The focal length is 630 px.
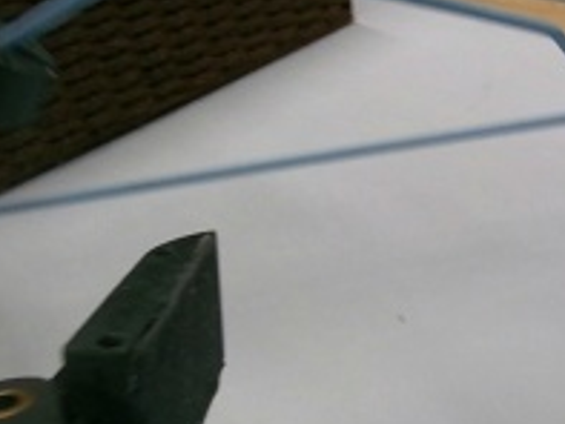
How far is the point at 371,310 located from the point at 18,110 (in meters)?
0.16

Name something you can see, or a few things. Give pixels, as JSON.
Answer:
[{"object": "hanger", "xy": [437, 141]}]

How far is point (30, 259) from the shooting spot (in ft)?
1.18

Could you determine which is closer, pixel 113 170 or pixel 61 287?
pixel 61 287

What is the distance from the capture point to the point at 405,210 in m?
0.32

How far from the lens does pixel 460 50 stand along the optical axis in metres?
0.46

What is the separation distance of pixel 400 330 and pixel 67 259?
19.2 cm

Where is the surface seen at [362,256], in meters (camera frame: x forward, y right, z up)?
(0.299, 0.039, -0.022)

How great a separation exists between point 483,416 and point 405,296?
0.226 feet

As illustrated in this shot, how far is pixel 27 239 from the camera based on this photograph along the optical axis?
0.38 meters

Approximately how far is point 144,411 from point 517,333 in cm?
20.4

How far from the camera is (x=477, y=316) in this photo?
0.25 m

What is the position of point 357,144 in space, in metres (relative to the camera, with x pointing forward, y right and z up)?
(0.379, 0.046, 0.041)

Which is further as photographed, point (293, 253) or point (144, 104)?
point (144, 104)

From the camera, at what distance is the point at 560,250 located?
0.27 metres

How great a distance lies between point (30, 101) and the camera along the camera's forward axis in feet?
0.66

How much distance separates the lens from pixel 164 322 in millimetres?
78

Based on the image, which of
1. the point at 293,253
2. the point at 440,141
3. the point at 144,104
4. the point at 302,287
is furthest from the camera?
the point at 144,104
